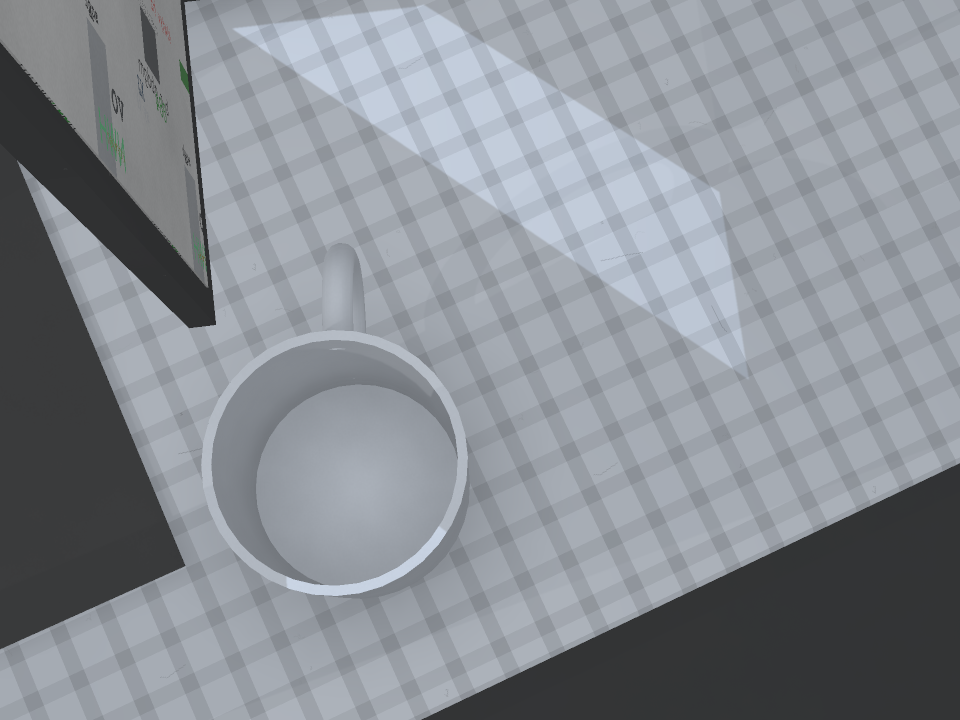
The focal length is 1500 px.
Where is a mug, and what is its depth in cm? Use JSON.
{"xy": [337, 456], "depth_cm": 53.9}
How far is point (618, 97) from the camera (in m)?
0.566
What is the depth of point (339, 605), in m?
0.534
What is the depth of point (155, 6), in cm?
40.2
